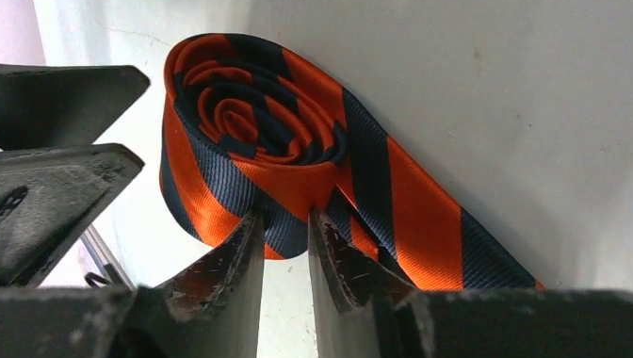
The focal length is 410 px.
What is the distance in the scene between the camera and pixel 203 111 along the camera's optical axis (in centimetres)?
13.6

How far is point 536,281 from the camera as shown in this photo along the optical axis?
0.387 feet

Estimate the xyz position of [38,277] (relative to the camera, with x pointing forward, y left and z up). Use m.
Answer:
(0.136, 0.098, -0.035)

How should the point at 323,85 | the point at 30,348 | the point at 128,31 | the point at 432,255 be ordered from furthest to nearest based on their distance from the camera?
the point at 128,31 → the point at 323,85 → the point at 432,255 → the point at 30,348

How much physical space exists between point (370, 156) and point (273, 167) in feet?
0.114

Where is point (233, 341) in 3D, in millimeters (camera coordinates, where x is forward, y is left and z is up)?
(86, 18, -35)

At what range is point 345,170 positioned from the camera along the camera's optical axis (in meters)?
0.146

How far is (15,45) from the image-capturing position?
520 millimetres

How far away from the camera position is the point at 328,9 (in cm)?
14.7

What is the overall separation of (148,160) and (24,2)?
381mm

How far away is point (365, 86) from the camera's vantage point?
14.5 cm

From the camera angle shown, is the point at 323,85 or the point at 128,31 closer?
the point at 323,85

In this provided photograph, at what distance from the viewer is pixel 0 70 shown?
0.578 feet

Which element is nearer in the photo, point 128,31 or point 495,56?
point 495,56

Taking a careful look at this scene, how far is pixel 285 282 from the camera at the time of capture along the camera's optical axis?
220 millimetres

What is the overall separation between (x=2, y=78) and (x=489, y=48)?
19.9 centimetres

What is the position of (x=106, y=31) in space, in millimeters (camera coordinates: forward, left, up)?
(321, 175, 123)

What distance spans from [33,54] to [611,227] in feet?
2.200

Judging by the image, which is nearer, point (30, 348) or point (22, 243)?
point (30, 348)

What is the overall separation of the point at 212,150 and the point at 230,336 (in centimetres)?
6.0

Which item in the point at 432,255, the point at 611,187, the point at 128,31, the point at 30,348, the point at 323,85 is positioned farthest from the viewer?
the point at 128,31

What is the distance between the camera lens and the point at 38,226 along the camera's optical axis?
0.128m
